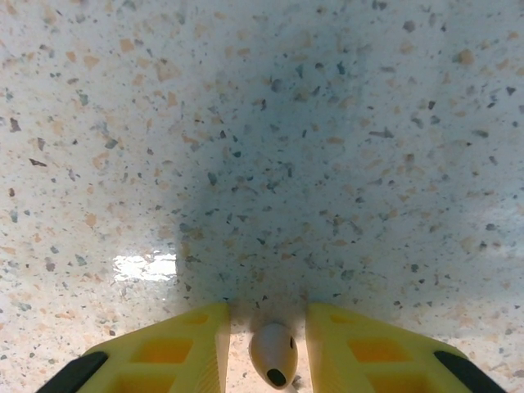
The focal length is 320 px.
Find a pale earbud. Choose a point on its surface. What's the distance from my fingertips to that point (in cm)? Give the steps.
Where the fingertips would meet: pixel (267, 318), depth ≈ 9.3 cm
Pale earbud: pixel (273, 352), depth ≈ 8.5 cm
Forward = object depth - fingertip depth = 8.5 - 9.3 = -0.8 cm
Right of the fingertips ≈ 0.1 cm
Down from the fingertips ≈ 0.6 cm
Total distance = √(forward² + right² + down²) = √((-0.8)² + 0.1² + 0.6²) = 1.0 cm
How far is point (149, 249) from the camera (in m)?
0.09
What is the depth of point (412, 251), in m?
0.08
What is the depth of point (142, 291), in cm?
9.3
